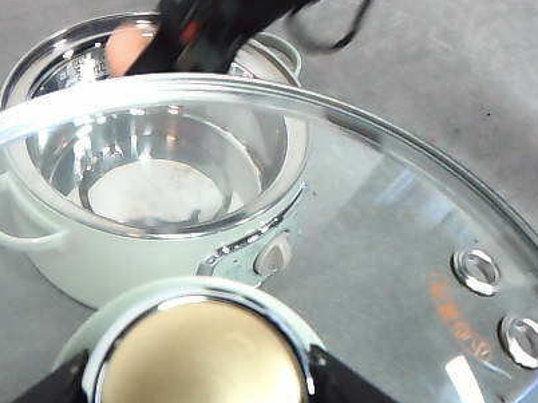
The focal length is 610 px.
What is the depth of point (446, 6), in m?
0.808
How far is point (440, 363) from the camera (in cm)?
49.1
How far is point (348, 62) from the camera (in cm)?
72.6
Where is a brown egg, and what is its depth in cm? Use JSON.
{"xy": [129, 39], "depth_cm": 48.3}
